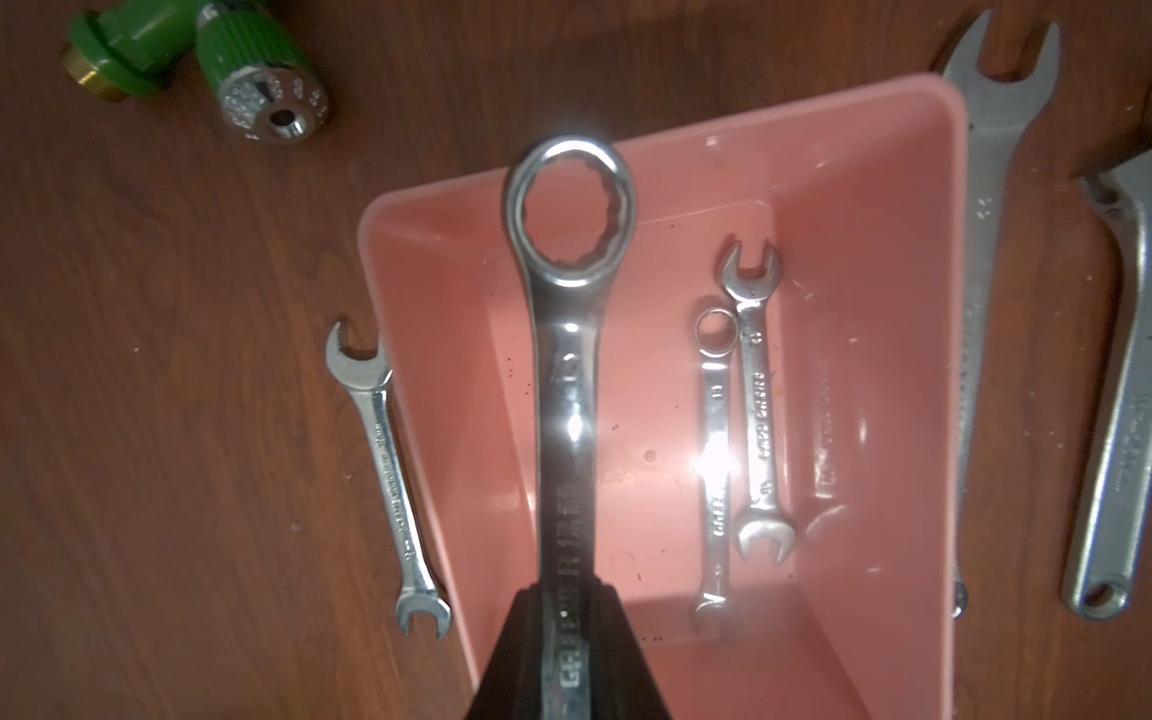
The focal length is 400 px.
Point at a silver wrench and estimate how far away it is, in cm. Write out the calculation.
Location: (762, 521)
Edge pixels: (750, 278), (764, 536)
Apparent span = √((764 - 750)² + (536 - 278)²) = 258 px
Real span ≈ 12.5 cm
Distance from the camera = focal length × real span / apparent span = 400 × 12.5 / 258 = 19.4 cm
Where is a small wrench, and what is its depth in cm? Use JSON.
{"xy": [714, 466], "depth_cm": 20.5}
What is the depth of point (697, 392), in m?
0.200
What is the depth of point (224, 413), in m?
0.220
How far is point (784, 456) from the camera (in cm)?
20.3
